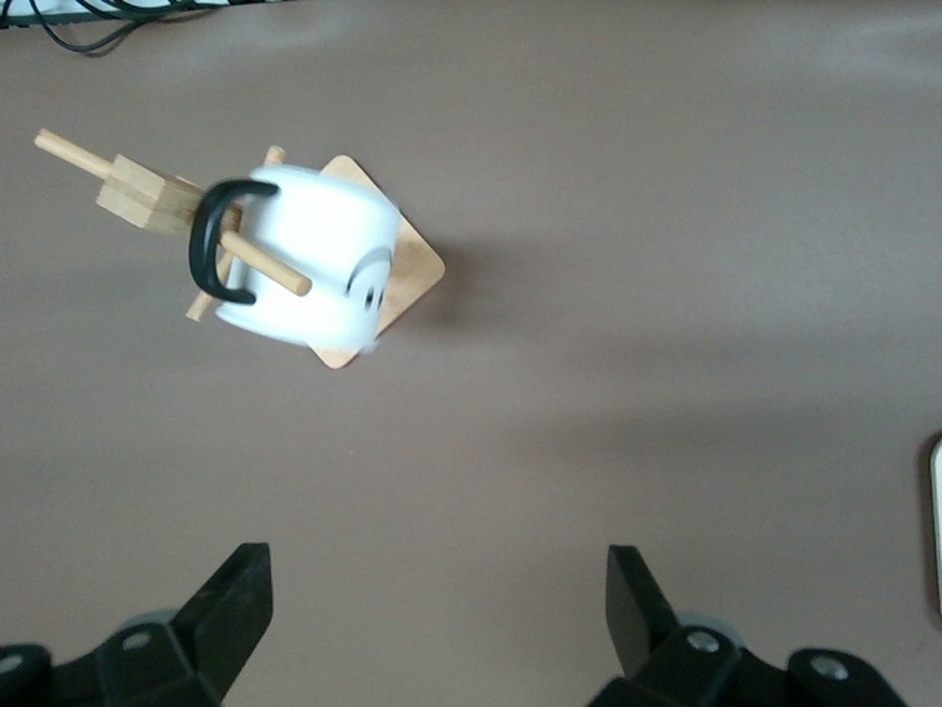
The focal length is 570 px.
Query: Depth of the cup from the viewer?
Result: 30.3 centimetres
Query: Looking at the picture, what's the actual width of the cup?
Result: 10.8 centimetres
